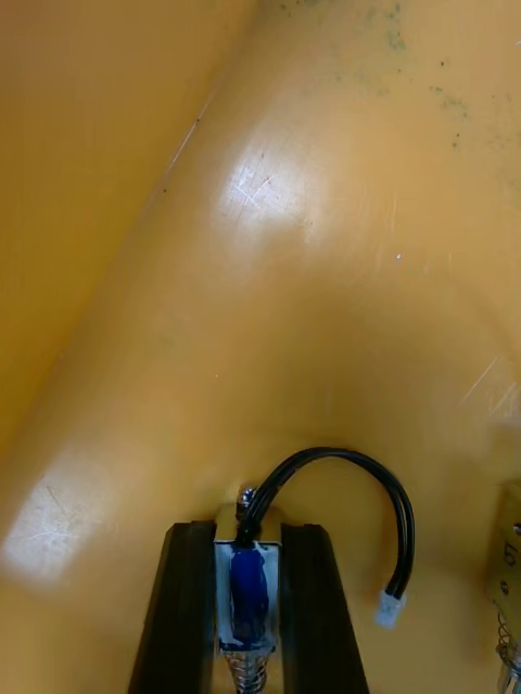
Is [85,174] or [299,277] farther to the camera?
[299,277]

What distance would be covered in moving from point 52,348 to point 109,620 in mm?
73

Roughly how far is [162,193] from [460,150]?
0.065 m

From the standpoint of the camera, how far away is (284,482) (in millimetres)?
99

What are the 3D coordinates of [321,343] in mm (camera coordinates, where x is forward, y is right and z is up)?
(96, 16, -2)

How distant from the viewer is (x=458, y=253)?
0.092 m

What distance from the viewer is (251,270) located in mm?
95

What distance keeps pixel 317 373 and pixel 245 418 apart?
0.020 metres

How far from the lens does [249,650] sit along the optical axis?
0.091 m

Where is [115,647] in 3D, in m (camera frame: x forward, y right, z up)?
(0.111, -0.035, -0.082)

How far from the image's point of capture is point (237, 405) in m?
0.099

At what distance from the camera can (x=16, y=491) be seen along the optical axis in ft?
0.351

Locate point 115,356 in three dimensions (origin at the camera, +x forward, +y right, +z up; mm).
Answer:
(100, -32, -5)

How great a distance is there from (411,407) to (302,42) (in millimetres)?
82

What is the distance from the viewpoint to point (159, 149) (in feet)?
0.286

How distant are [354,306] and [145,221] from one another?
0.050m

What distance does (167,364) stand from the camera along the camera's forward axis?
0.099 metres

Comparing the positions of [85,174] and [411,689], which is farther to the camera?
[411,689]

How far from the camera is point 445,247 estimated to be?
92mm

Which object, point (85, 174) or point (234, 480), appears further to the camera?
point (234, 480)
